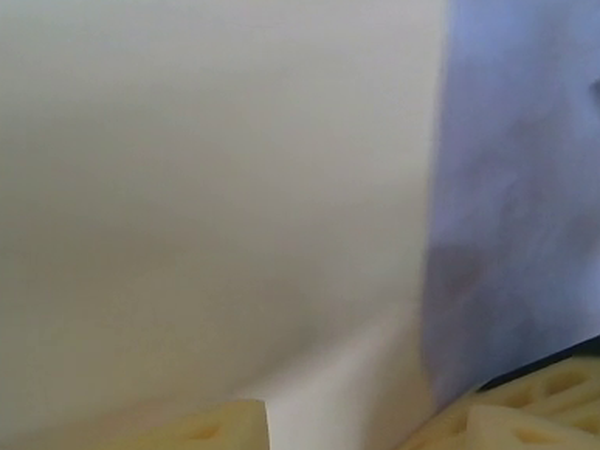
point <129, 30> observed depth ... 10.2 centimeters.
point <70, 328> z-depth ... 10.2 centimeters.
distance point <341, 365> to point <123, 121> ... 6.9 centimeters.
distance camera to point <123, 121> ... 10.3 centimeters.
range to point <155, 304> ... 11.0 centimeters.
